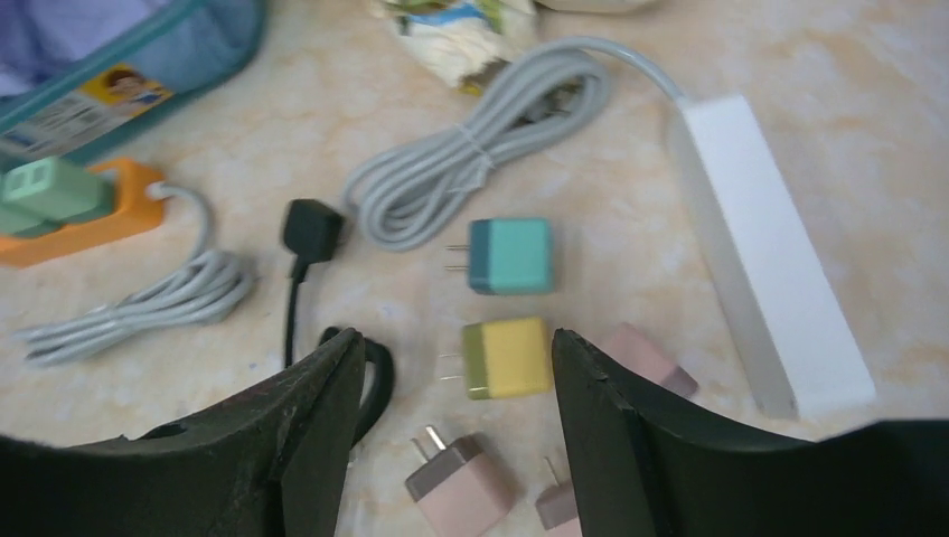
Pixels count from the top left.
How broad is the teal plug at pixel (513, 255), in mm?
About 47 mm.
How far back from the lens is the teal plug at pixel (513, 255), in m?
0.27 m.
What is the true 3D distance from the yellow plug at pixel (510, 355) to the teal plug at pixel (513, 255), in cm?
Roughly 5 cm in a straight line.
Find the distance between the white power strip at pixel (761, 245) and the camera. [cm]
Roughly 22 cm.
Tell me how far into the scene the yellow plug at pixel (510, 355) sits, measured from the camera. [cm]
The camera is 26 cm from the yellow plug at pixel (510, 355).
